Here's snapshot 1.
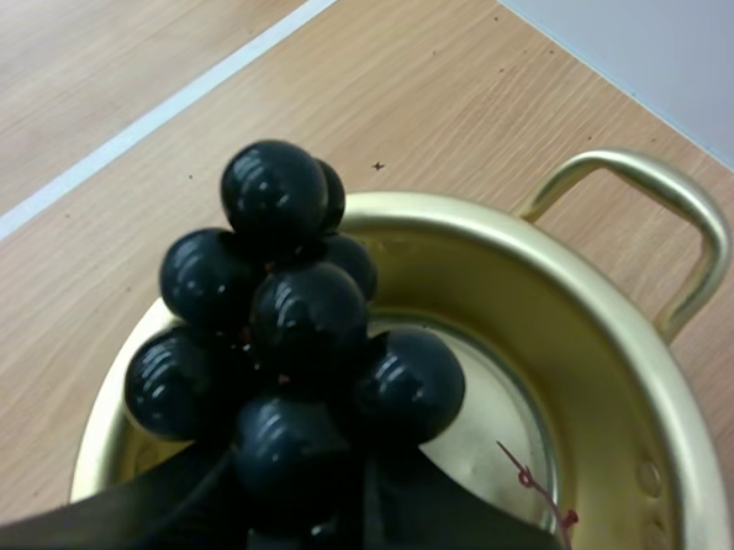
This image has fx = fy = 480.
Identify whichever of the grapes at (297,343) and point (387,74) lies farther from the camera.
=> point (387,74)
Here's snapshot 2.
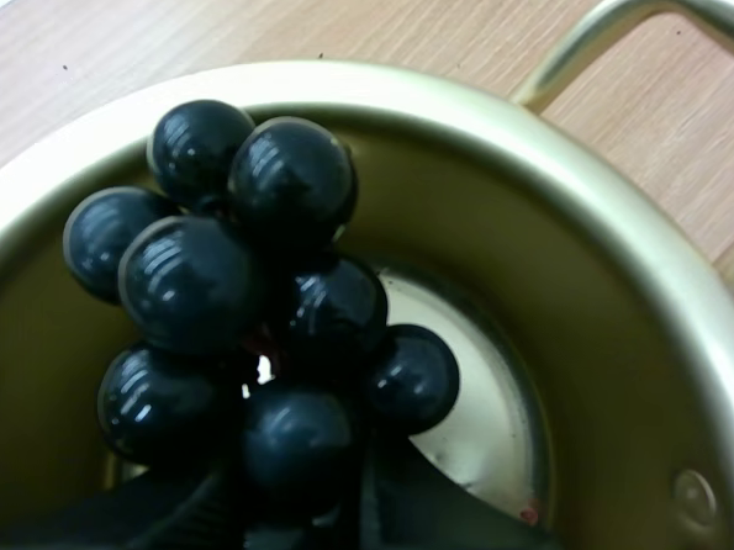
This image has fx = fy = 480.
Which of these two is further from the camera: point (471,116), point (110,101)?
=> point (110,101)
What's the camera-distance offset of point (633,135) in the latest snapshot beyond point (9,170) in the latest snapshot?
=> 7.4 centimeters
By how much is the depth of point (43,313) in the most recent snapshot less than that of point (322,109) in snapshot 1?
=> 15.2 centimeters
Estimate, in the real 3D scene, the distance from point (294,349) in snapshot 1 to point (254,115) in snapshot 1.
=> 20.4 centimeters
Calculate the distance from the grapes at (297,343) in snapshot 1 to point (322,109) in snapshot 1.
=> 19.8 centimeters
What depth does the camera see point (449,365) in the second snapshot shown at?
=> 9.2 centimeters
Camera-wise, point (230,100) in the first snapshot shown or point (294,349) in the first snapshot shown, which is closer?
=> point (294,349) in the first snapshot shown
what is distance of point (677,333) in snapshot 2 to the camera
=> 8.5 centimeters
